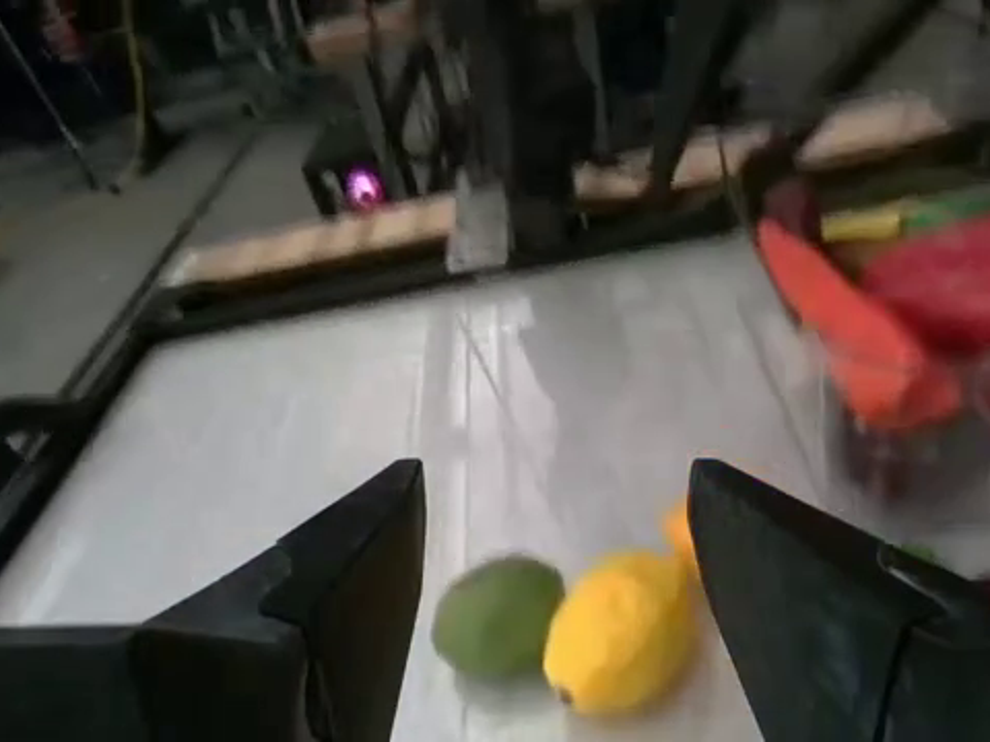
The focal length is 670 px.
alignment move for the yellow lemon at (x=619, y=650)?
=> 34 mm right; 117 mm down
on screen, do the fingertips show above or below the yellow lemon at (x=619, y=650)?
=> above
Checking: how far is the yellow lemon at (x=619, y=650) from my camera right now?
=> 237 mm
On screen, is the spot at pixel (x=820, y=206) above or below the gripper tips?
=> above
